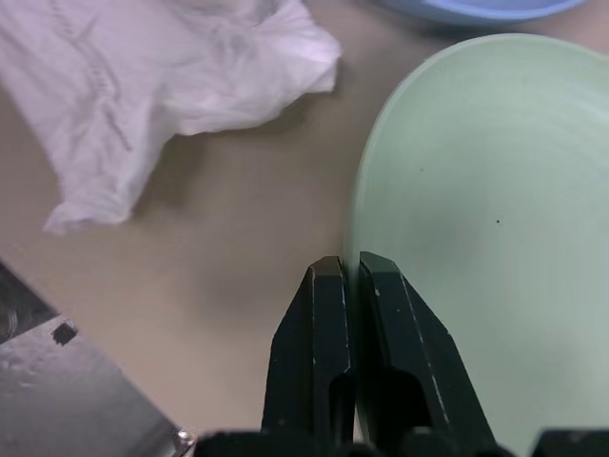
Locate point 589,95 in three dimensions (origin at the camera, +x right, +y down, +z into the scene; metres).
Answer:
(0.118, -0.055, 0.149)

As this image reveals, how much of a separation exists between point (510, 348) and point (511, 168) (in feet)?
0.224

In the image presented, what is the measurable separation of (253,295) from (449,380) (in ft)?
0.251

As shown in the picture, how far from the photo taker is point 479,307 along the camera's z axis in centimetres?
12.8

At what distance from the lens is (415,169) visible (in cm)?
12.7

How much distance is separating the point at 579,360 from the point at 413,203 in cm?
8.5

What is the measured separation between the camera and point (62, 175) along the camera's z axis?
102 millimetres

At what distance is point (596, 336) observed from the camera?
13.9 centimetres

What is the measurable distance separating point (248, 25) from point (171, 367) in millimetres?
114

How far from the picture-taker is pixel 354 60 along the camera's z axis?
0.458 feet

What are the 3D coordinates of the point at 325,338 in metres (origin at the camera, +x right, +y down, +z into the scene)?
(0.005, 0.019, 0.067)

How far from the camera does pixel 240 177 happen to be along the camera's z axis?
0.419ft

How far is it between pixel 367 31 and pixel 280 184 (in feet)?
0.229

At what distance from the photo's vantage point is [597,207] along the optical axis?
15.4 cm

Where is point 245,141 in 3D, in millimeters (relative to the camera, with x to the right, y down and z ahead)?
(-19, -30, 129)

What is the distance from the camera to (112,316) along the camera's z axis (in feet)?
0.383

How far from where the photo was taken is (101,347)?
0.379 feet

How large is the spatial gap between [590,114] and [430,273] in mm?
103
